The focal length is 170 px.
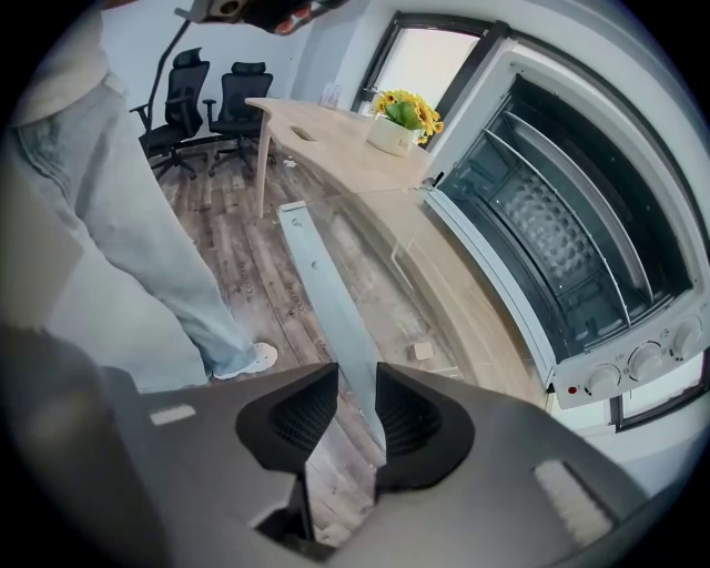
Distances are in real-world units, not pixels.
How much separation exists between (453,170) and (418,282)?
189 mm

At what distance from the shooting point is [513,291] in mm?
170

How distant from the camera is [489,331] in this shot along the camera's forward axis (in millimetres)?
155

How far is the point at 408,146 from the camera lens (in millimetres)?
378

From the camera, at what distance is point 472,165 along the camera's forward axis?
207mm

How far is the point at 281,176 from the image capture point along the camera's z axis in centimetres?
134.0

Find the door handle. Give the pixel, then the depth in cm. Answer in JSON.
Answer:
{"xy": [315, 277], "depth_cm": 13.4}

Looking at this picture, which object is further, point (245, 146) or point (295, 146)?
point (245, 146)

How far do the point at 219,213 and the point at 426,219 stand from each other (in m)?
1.368

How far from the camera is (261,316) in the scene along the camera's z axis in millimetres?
756

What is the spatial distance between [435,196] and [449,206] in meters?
0.027

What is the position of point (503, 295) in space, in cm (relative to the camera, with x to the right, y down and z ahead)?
(18.2, 1.7, 17.1)

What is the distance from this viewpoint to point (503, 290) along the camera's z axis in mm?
174

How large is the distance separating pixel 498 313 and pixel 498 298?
26 millimetres

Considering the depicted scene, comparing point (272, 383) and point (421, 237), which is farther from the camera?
point (421, 237)

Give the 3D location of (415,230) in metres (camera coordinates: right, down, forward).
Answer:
(0.073, -0.065, 0.200)

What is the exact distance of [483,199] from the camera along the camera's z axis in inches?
12.31
